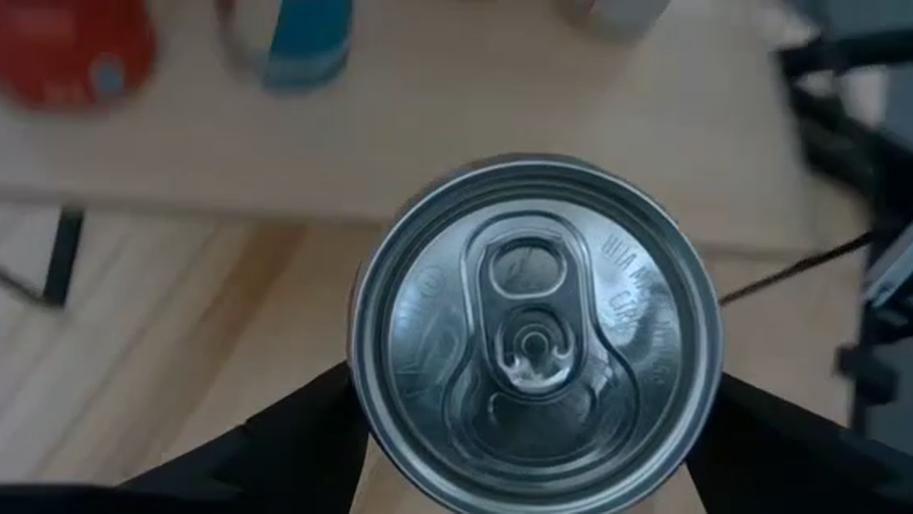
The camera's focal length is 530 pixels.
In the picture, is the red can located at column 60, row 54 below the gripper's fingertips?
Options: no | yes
no
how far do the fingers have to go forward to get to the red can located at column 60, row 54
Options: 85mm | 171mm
85mm
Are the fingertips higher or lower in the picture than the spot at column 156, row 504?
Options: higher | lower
higher
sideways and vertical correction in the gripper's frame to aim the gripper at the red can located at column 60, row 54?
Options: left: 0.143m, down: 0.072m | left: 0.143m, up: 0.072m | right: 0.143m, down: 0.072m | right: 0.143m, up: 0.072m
left: 0.143m, up: 0.072m
